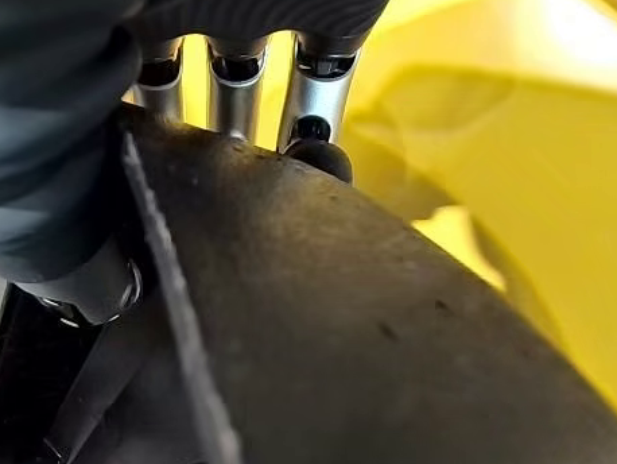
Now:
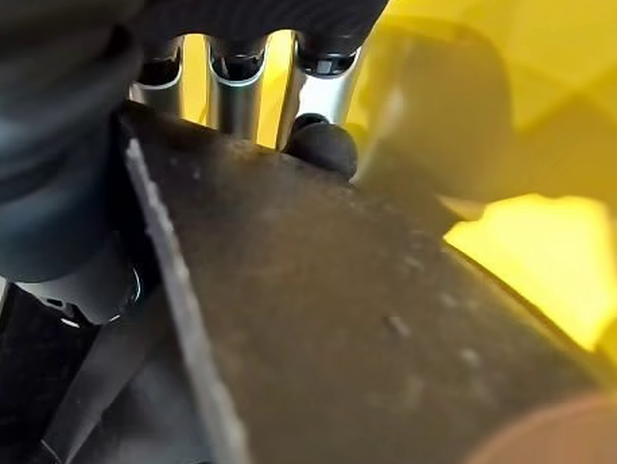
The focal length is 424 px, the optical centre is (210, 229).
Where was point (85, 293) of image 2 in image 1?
on the gripper
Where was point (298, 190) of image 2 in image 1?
on the gripper
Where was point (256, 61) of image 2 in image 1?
on the gripper
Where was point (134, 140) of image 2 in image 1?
on the gripper
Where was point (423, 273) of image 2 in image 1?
on the gripper
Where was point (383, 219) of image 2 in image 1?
on the gripper
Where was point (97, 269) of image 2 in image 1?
on the gripper
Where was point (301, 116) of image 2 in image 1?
on the gripper
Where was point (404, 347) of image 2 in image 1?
on the gripper
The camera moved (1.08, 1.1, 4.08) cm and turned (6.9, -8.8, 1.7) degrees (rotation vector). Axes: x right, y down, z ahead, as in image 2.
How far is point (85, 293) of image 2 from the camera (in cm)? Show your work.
Same point in image 1: it moves with the camera, so can't triangulate
Depth by eye ~ 9.2 cm
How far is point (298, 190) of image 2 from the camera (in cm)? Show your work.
Same point in image 1: it moves with the camera, so can't triangulate
Depth by eye ~ 7.4 cm
